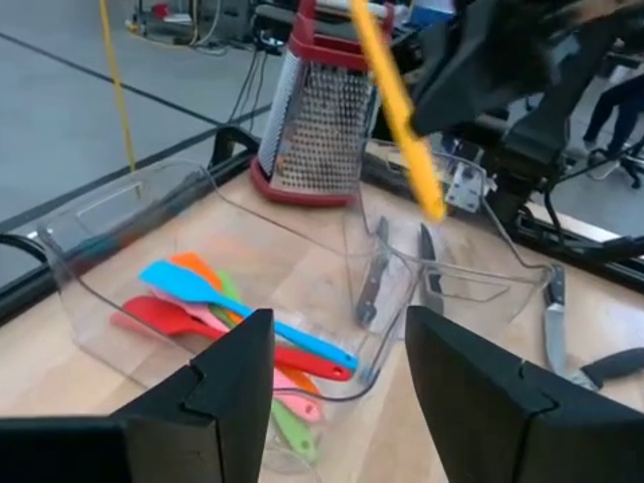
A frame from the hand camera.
<question>If the arm was aimed at the knife located at (365, 306) but stopped at the blue spatula located at (168, 277), on which side of its target did it miss, left or right?</question>
<answer>left</answer>
<question>Which word wrongly describes where the blue spatula located at (168, 277) is relative to the knife located at (365, 306), right or left?</question>
<answer>right</answer>
